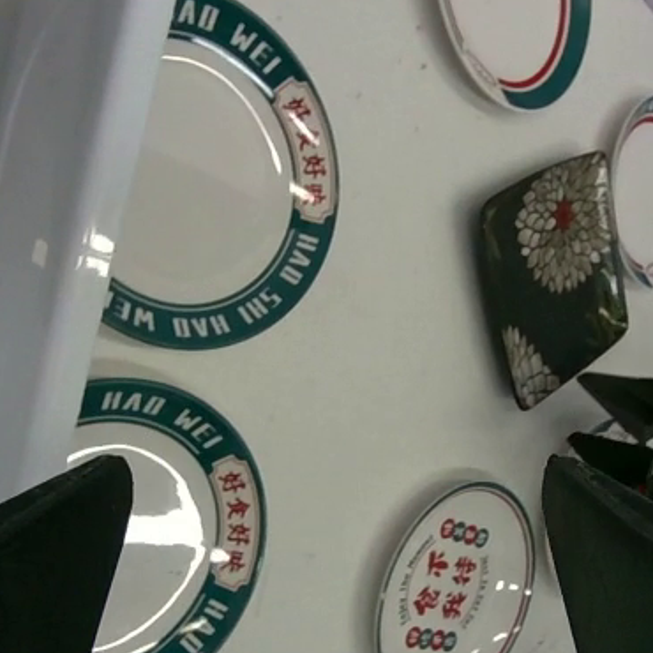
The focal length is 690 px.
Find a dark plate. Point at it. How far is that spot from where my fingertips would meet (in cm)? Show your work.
Where the fingertips would meet: pixel (333, 468), depth ≈ 14.9 cm
Dark plate: pixel (551, 267), depth ≈ 62.5 cm
Forward = object depth - fingertip depth = 62.5 - 14.9 = 47.6 cm
Right of the fingertips ≈ 17.8 cm
Down from the fingertips ≈ -12.9 cm
Distance = √(forward² + right² + down²) = √(47.6² + 17.8² + (-12.9)²) = 52.4 cm
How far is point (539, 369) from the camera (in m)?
0.621
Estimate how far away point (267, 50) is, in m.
0.403
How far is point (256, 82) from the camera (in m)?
0.412
